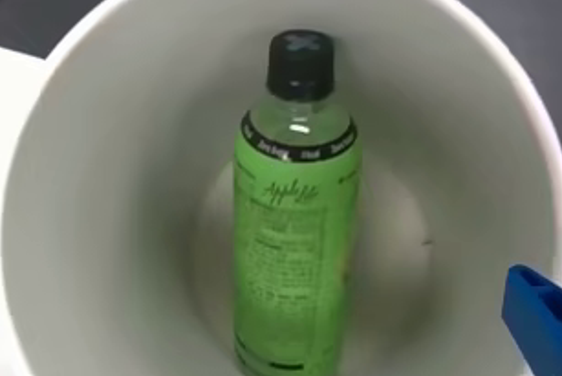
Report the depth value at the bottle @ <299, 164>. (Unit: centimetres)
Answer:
The bottle @ <299, 164> sits about 32.6 centimeters away.
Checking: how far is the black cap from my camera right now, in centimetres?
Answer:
About 32.0 centimeters.
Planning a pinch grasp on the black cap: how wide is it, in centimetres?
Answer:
I'd put it at 3.0 centimeters.
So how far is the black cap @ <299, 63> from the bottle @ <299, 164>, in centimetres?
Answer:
Around 4.6 centimeters.
